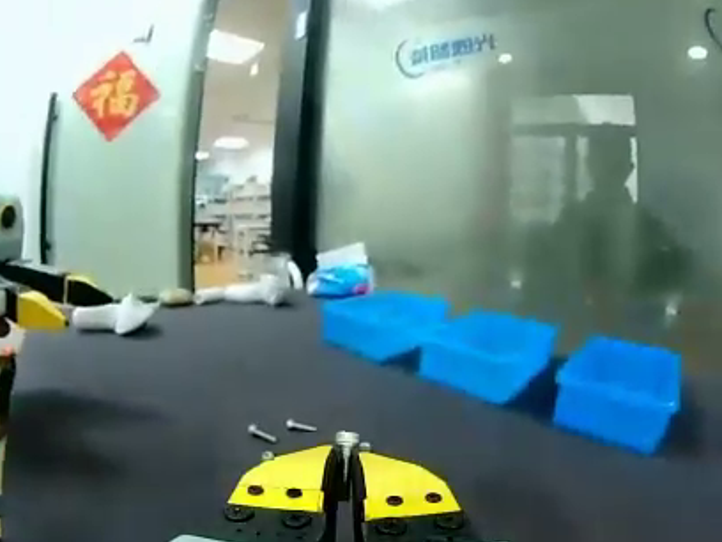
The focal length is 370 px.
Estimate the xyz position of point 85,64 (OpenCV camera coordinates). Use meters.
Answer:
(-1.264, -0.966, 1.189)

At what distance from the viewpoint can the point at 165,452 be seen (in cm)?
22.9

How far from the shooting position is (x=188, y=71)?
1535 mm

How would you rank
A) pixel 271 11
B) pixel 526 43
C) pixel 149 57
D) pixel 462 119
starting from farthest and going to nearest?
pixel 149 57 > pixel 271 11 > pixel 462 119 > pixel 526 43

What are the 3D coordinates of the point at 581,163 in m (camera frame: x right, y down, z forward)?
(0.353, -0.171, 0.509)

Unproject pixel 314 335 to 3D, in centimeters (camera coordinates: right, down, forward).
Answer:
(-6.9, 9.5, 54.4)

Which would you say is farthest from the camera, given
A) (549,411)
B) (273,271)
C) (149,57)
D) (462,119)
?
(149,57)

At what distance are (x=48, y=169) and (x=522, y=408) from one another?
6.096 ft

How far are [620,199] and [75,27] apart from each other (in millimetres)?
2125

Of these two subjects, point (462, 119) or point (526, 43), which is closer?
point (526, 43)

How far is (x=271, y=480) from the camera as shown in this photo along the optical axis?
0.265 ft

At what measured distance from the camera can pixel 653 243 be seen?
0.436 meters

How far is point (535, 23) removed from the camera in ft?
1.690

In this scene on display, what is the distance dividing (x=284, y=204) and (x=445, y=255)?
48.4cm

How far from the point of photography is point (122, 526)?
0.146 metres

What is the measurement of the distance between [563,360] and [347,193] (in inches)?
24.69

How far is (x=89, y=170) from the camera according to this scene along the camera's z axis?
4.340 ft

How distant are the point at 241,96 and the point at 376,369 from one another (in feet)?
4.569

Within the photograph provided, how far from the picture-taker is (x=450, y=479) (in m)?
0.230

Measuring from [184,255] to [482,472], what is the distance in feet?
5.729

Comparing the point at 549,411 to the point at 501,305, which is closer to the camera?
the point at 549,411

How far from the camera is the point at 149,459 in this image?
8.53 inches

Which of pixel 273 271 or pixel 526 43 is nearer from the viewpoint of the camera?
pixel 526 43
